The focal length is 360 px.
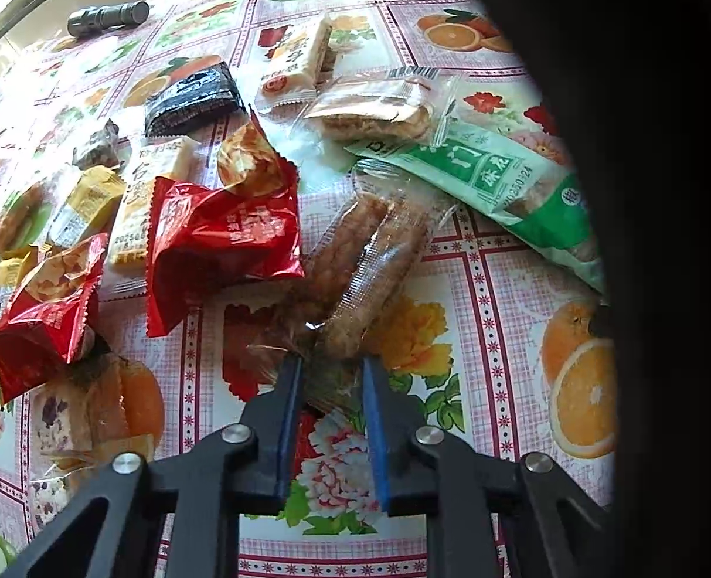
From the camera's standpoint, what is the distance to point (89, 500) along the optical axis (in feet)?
0.16

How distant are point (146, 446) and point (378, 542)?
0.10m

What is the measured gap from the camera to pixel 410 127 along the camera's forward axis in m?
0.15

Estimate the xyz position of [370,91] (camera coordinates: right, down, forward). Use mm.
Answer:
(9, -101, 165)

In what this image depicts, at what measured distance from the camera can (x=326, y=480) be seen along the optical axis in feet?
0.38

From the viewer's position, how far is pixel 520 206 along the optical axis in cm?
12.7

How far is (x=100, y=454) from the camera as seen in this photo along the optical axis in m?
0.12

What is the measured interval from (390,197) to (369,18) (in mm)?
192

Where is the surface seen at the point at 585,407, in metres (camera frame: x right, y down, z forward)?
(0.090, 0.047, 0.114)

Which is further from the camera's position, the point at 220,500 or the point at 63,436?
the point at 63,436

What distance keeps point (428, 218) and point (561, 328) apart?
0.07m

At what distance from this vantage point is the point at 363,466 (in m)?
0.12

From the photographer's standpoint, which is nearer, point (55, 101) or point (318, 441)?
point (318, 441)

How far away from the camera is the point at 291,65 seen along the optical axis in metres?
0.18

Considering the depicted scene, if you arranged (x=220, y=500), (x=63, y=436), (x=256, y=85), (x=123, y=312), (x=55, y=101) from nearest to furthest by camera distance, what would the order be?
(x=220, y=500)
(x=63, y=436)
(x=123, y=312)
(x=256, y=85)
(x=55, y=101)

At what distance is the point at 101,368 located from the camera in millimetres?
133

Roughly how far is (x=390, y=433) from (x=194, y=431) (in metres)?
0.09

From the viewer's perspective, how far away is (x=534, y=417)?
11.6cm

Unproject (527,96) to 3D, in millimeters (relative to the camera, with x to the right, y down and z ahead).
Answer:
(106, -114, 177)

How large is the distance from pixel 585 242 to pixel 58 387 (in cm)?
23.4

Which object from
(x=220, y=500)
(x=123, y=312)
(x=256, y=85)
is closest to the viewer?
(x=220, y=500)

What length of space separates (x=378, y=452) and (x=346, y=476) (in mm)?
48

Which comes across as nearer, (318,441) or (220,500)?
(220,500)
